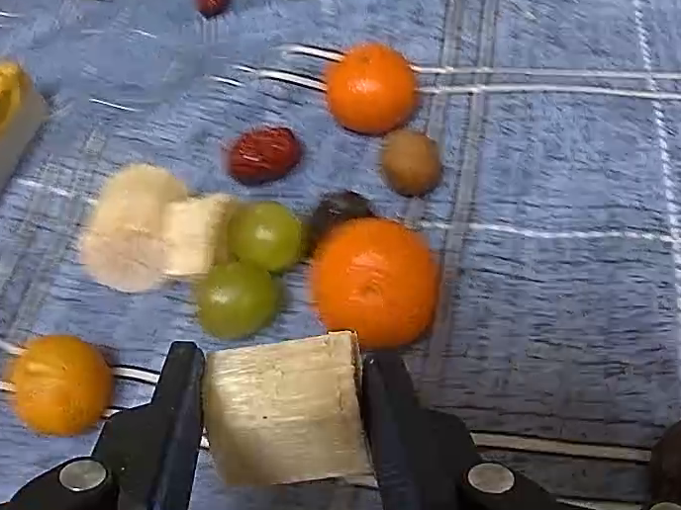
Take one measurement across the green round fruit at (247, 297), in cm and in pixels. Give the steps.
True size ≈ 2.5 cm
Endpoints: (196, 310), (277, 290)
Apparent size = √((277 − 196)² + (310 − 290)²) = 83 px
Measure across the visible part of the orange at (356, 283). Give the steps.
True size ≈ 3.4 cm
Endpoints: (310, 283), (438, 283)
Apparent size = 438 − 310 = 128 px
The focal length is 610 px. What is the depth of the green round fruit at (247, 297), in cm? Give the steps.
Depth = focal length × true size / apparent size = 610 × 2.5 / 83 = 18.4 cm
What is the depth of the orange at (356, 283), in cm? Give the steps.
Depth = focal length × true size / apparent size = 610 × 3.4 / 128 = 16.2 cm
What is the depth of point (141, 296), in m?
0.215
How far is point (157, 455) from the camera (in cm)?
8.2
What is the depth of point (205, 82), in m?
0.268
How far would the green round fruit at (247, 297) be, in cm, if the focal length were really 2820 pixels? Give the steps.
Depth = focal length × true size / apparent size = 2820 × 2.5 / 83 = 84.9 cm
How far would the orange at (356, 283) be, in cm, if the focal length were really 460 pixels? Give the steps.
Depth = focal length × true size / apparent size = 460 × 3.4 / 128 = 12.2 cm
